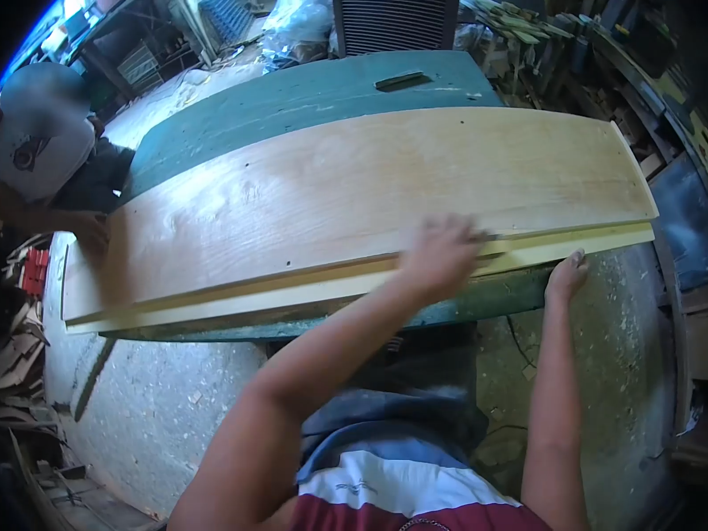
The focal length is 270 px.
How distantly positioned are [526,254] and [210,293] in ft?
1.88

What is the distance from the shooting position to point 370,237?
435 mm

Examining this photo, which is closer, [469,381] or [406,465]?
[406,465]

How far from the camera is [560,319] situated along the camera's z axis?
13.83 inches

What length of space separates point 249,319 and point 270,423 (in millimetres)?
236

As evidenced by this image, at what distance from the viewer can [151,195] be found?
0.54 meters

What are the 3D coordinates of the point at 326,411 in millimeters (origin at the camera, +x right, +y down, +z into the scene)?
(-56, 276, 460)

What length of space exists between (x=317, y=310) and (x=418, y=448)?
273 mm

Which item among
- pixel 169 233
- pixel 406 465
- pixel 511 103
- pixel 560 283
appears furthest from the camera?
pixel 511 103

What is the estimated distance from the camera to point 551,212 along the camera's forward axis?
1.337ft

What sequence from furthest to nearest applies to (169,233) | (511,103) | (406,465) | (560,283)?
(511,103) → (169,233) → (560,283) → (406,465)

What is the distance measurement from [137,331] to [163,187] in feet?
1.16

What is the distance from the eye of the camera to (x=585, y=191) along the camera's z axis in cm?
40.6

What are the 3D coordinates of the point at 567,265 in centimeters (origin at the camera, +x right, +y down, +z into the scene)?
(37.7, -0.5, 37.3)

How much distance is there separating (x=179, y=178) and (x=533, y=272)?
0.79m

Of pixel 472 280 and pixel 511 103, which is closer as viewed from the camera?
pixel 472 280

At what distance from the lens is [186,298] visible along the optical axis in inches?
17.95

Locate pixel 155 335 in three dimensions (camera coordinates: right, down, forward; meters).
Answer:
(-0.462, 0.153, 0.487)

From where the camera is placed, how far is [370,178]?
45.2 centimetres

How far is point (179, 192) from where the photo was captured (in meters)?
0.51

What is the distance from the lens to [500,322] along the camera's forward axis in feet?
3.37

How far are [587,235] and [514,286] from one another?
0.744 feet

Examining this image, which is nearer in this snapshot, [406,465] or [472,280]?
[406,465]
